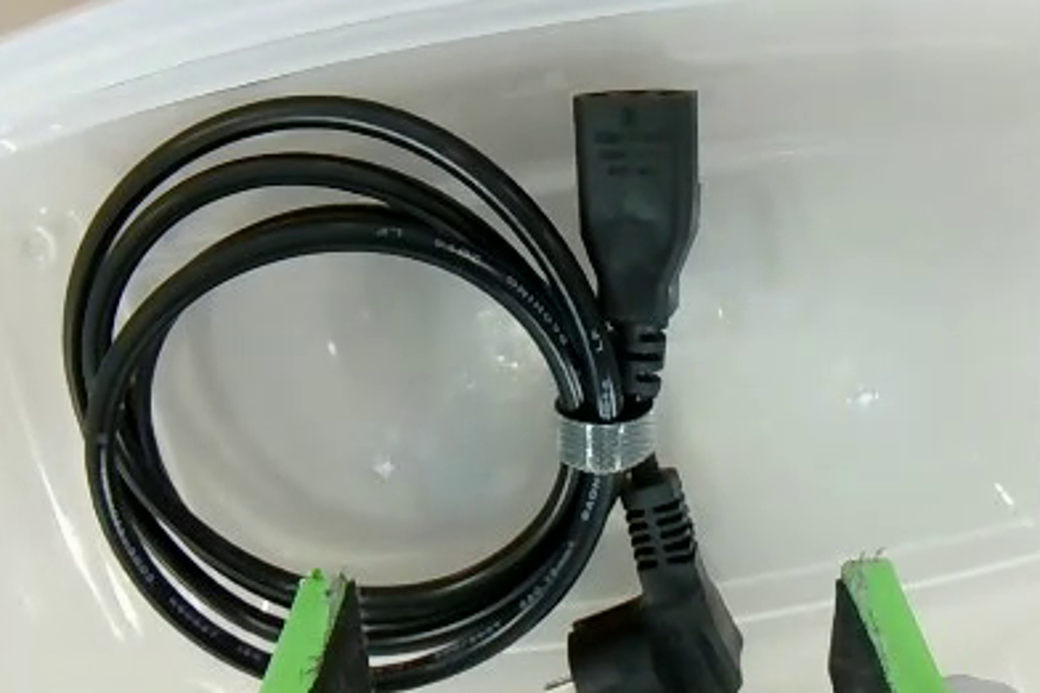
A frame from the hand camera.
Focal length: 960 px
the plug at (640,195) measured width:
1.9 centimeters
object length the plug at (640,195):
6.1 centimeters
